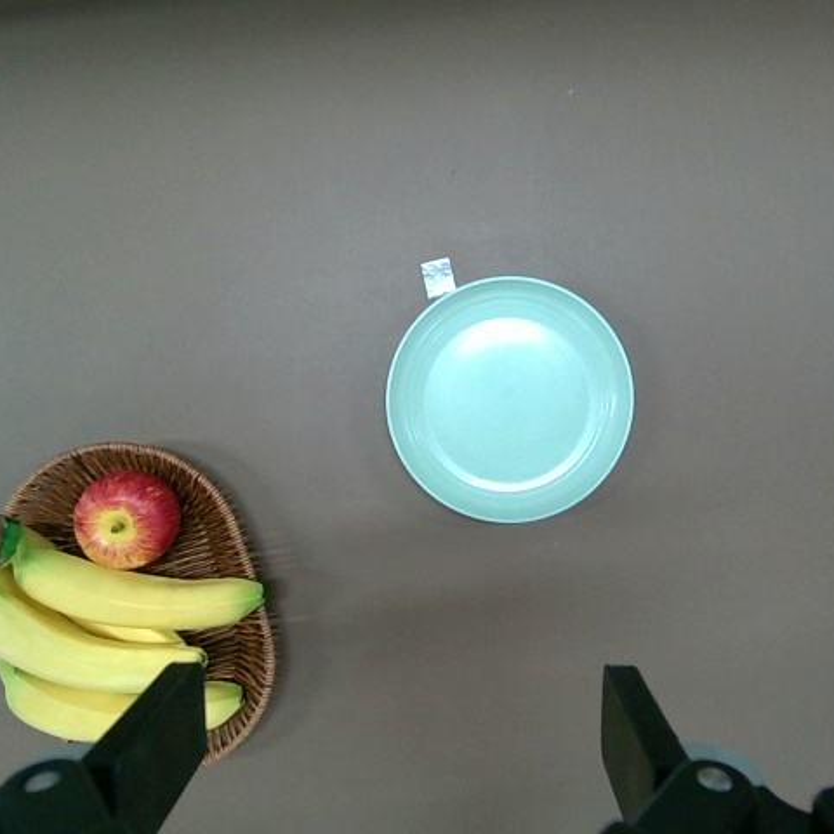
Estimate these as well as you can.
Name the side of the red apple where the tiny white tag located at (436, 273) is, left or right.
right

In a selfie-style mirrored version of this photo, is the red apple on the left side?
no

